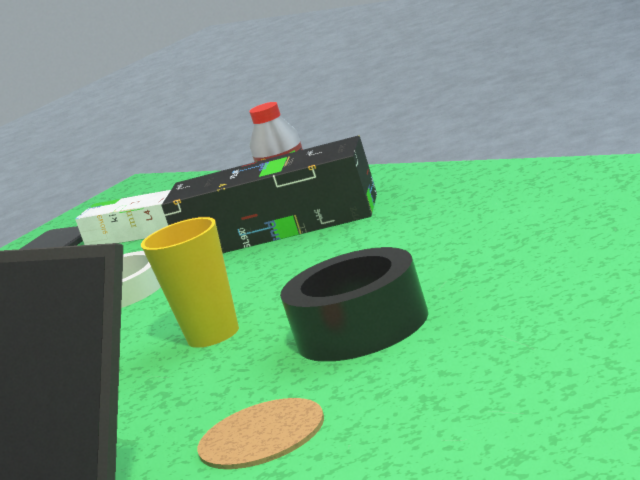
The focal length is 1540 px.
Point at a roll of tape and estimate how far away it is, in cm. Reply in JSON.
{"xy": [357, 311], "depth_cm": 118.1}
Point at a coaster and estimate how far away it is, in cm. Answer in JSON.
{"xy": [260, 433], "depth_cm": 110.5}
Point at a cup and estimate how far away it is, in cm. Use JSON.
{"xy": [194, 279], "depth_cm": 128.7}
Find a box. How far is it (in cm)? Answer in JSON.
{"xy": [279, 195], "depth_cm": 151.6}
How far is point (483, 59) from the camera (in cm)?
525.4
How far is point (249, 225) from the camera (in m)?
1.53
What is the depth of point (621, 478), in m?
0.91
